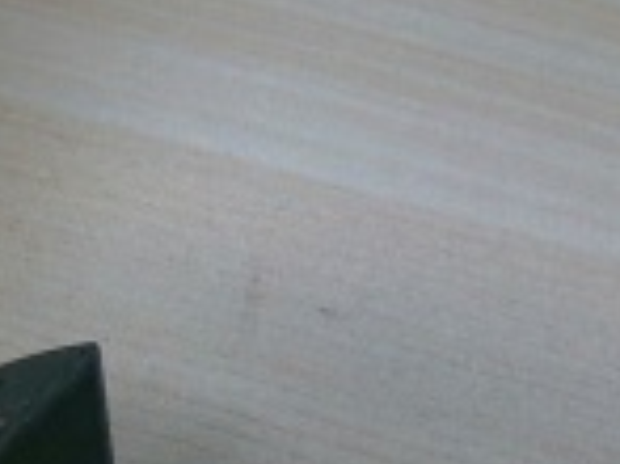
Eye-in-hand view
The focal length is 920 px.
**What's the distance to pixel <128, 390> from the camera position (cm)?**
11.3 cm

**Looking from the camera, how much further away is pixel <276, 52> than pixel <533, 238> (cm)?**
2.3 cm

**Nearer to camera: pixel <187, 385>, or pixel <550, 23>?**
pixel <187, 385>

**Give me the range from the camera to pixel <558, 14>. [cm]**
13.9 cm

